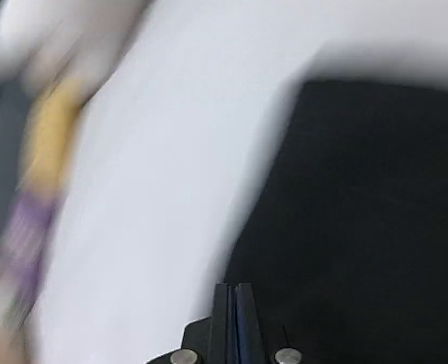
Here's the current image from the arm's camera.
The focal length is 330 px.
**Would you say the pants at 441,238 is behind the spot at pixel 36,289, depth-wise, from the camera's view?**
no

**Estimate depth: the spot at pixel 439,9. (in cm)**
~14.7 cm

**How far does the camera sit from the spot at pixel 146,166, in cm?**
~42.0 cm

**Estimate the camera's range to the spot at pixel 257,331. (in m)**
~0.084 m

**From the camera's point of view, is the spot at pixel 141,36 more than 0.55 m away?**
yes

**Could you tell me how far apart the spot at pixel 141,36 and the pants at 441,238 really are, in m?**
~0.763 m

